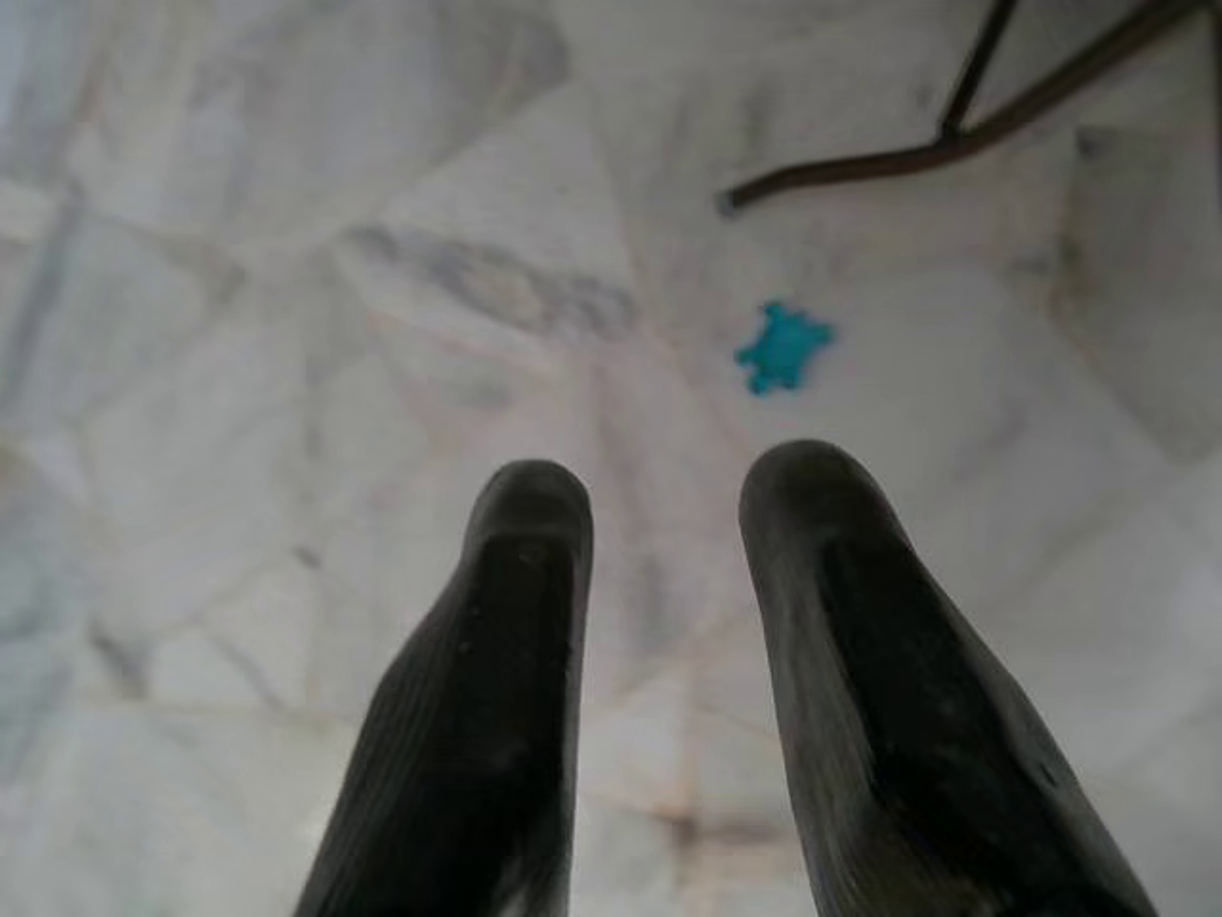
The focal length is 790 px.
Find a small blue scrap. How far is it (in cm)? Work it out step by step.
Location: (781, 348)
Opposite edges: (755, 393), (805, 310)
Apparent size = √((805 − 755)² + (393 − 310)²) = 97 px
Physical size ≈ 10.0 cm
Depth = focal length × physical size / apparent size = 790 × 10.0 / 97 = 81.4 cm
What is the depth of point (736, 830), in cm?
67.8
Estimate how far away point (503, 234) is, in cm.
88.9
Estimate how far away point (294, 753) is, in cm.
80.8
